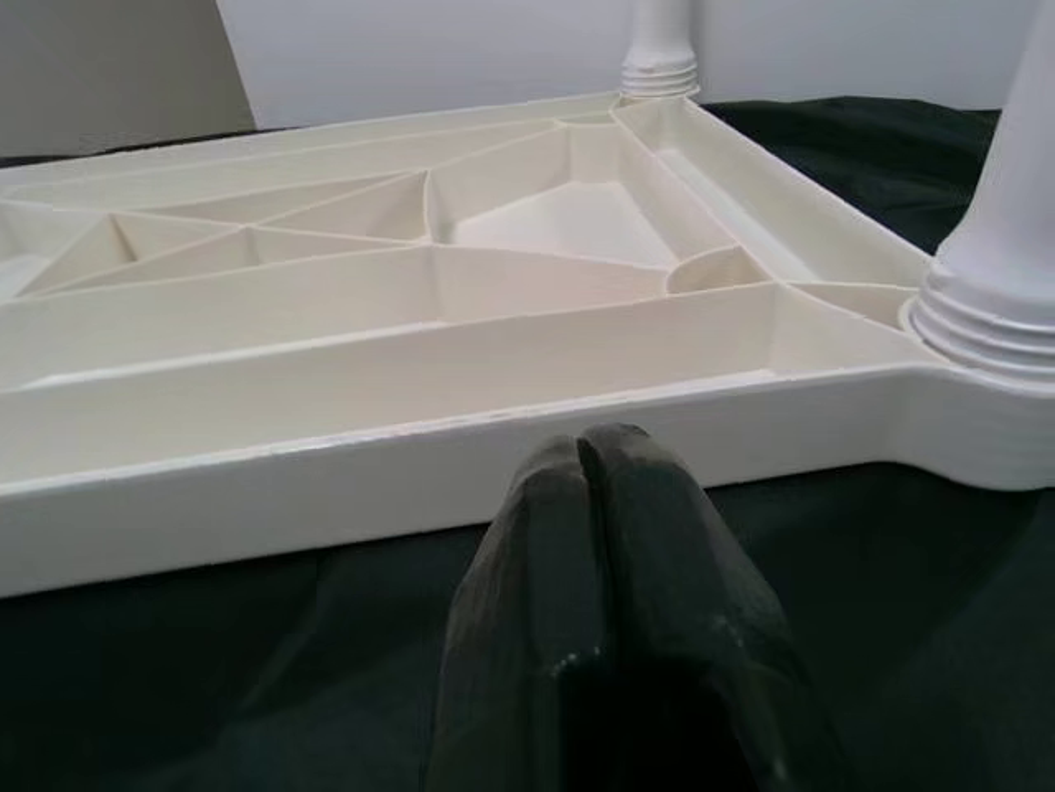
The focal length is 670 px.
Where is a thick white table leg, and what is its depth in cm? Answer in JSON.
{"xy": [661, 61], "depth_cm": 43.1}
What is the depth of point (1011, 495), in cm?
16.3
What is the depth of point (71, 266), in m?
0.27
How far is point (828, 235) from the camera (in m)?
0.25
